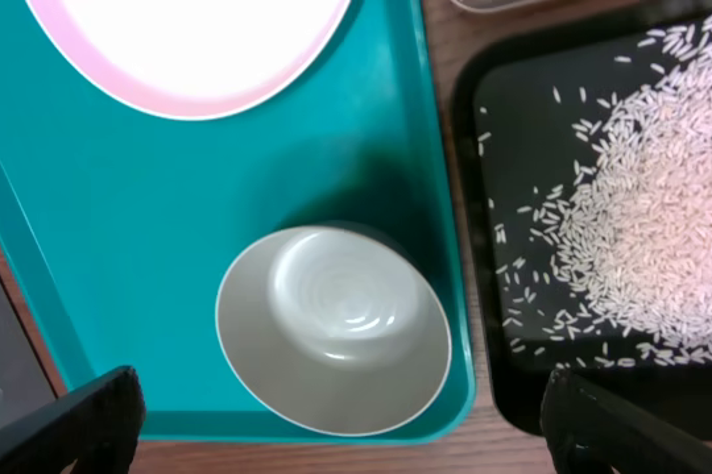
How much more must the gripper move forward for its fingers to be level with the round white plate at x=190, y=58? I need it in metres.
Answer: 0.17 meters
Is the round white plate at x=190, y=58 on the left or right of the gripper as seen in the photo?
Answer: left
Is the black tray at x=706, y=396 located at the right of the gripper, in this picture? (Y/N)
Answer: Y
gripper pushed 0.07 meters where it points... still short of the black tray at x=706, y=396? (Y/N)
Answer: Y
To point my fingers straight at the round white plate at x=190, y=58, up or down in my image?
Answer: up
